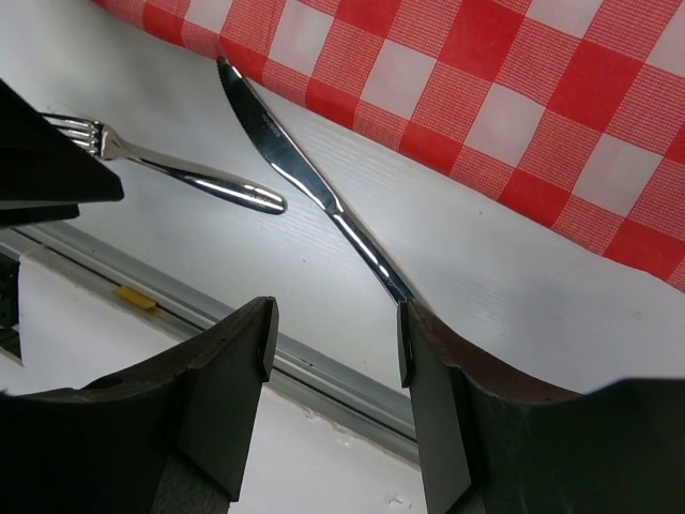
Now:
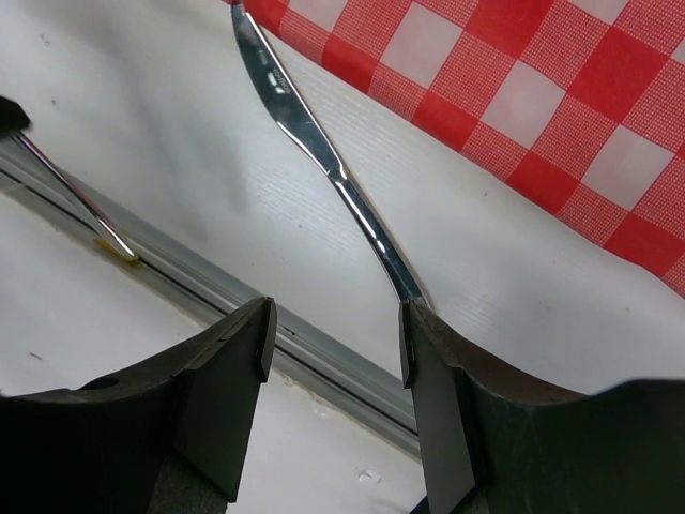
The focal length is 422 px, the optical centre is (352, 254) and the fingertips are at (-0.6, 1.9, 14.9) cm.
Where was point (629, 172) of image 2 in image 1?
[620, 179]
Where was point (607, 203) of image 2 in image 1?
[601, 212]
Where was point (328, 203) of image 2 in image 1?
[328, 236]
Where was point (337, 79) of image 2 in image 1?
[323, 119]
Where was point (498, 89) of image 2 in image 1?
[477, 112]
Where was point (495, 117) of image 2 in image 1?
[478, 139]
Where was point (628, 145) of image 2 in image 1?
[615, 152]
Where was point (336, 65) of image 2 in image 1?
[320, 106]
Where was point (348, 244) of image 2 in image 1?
[352, 274]
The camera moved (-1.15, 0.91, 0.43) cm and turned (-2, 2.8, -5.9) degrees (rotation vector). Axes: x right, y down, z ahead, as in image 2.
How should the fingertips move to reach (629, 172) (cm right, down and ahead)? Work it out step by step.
Same point in image 1: (620, 179)
Lens distortion: small
Corrected for the turn = (620, 179) rotated by (2, -2.8, 5.9) degrees = (600, 193)
Disparity in x = 600 − 629 = -29 px
Pixels from centre = 600 − 352 = 248 px
Depth = (focal length × move right − pixels from centre × move ahead) ÷ disparity = (422 × (-1.15) − 248 × 0.43) ÷ (-29) = (-485.3 − 106.64) ÷ (-29) = -591.94 ÷ (-29) = 20.4 cm
Right of the camera ≈ 13.6 cm
Down from the camera ≈ -4.0 cm
Offset = (right, down, depth) − fingertips = (13.6, -4.0, 20.4) − (-0.6, 1.9, 14.9) = (14.2, -5.9, 5.5) cm
Would closing now pinch that exact spot? no
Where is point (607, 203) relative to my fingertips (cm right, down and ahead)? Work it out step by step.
Same point in image 1: (601, 212)
Lens distortion: small
Corrected for the turn = (601, 212) rotated by (2, -2.8, 5.9) degrees = (578, 223)
Disparity in x = 578 − 607 = -29 px
Pixels from centre = 578 − 352 = 226 px
Depth = (focal length × move right − pixels from centre × move ahead) ÷ disparity = (422 × (-1.15) − 226 × 0.43) ÷ (-29) = (-485.3 − 97.18) ÷ (-29) = -582.48 ÷ (-29) = 20.1 cm
Right of the camera ≈ 12.3 cm
Down from the camera ≈ -2.4 cm
Offset = (right, down, depth) − fingertips = (12.3, -2.4, 20.1) − (-0.6, 1.9, 14.9) = (12.9, -4.3, 5.2) cm
Would closing now pinch that exact spot? no
